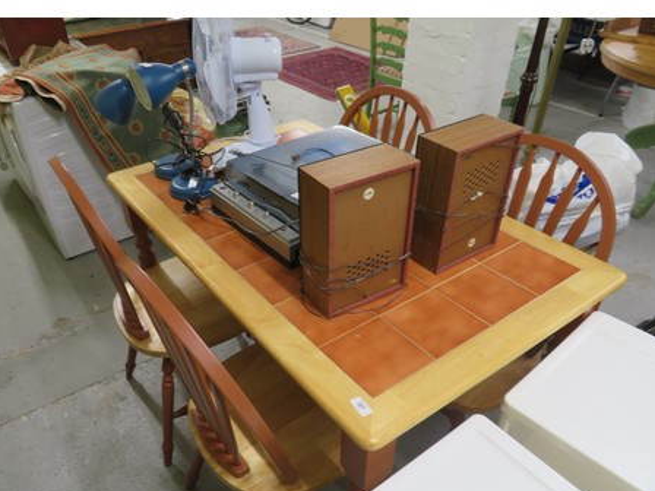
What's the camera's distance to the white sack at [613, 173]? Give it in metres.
The white sack at [613, 173] sits about 2.37 m away.
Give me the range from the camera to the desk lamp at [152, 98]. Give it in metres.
Close to 1.63 m.
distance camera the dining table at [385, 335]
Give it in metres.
1.33 m from the camera.
